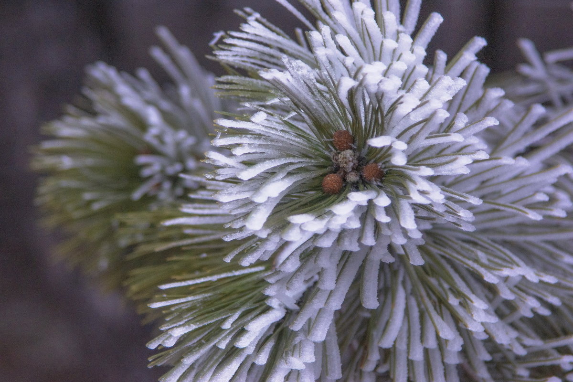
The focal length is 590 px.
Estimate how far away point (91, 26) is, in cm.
28.6
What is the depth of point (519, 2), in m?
0.24
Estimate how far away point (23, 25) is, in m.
0.28
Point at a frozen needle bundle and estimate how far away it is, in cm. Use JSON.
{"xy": [124, 154], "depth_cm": 22.6}
